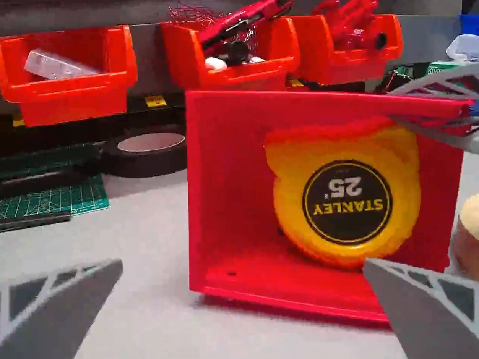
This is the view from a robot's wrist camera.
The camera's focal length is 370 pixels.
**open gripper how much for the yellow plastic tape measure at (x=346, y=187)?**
about 74 millimetres

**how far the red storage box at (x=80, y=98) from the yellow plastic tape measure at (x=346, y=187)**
about 217 millimetres

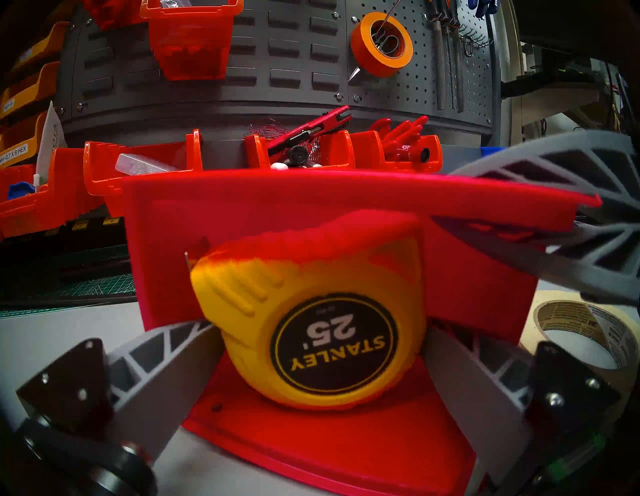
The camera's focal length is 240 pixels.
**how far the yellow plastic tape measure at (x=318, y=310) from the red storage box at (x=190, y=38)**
about 292 millimetres

